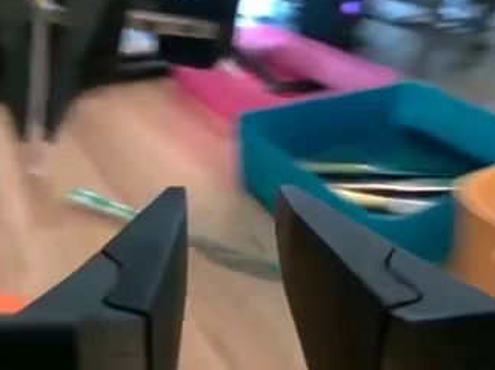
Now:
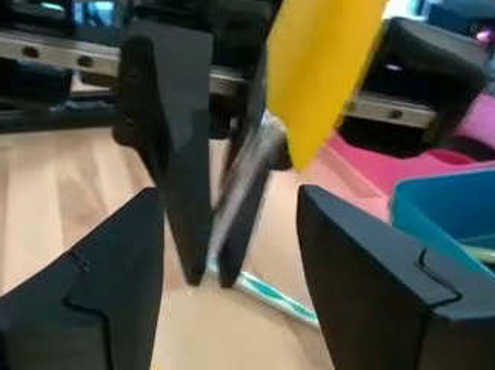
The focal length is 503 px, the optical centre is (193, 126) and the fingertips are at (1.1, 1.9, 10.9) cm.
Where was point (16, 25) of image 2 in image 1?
out of view
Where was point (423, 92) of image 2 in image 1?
[205, 11]
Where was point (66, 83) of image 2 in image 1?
out of view
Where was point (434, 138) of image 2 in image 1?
[224, 49]
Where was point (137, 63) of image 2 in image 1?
out of view
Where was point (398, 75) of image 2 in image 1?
[194, 2]
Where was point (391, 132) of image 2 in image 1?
[196, 50]
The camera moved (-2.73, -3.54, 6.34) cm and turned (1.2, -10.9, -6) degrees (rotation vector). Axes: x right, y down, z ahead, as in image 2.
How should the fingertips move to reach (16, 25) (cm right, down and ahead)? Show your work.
Match in image 1: out of view, so can't triangulate
Depth by eye: about 18.4 cm
Right of the camera = (x - centre x) * depth / focal length = (16 - 193) * 18.4 / 503 = -6.5 cm
Down from the camera = (y - centre y) * depth / focal length = (25 - 126) * 18.4 / 503 = -3.7 cm
Offset = (right, down, depth) - fingertips = (-6.5, -3.7, 18.4) - (1.1, 1.9, 10.9) = (-7.6, -5.6, 7.5) cm
If I closed now, would that point be between the fingertips? no
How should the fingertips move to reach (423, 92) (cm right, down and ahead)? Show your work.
Match in image 1: (205, 11)
Lens distortion: small
Without the rotation = (205, 11) rotated by (-1.2, 10.9, 6) degrees = (314, 26)
Parallax in x = 314 - 423 = -109 px
Pixels from centre = 314 - 193 = 121 px
Depth = (focal length * move right - pixels from centre * move ahead) / parallax = (503 * (-2.73) - 121 * 6.34) / (-109) = (-1373.19 - 767.14) / (-109) = -2140.33 / (-109) = 19.6 cm
Right of the camera = (x - centre x) * depth / focal length = (423 - 193) * 19.6 / 503 = 9.0 cm
Down from the camera = (y - centre y) * depth / focal length = (92 - 126) * 19.6 / 503 = -1.3 cm
Offset = (right, down, depth) - fingertips = (9.0, -1.3, 19.6) - (1.1, 1.9, 10.9) = (7.9, -3.2, 8.7) cm
If I closed now, would that point be between the fingertips? no
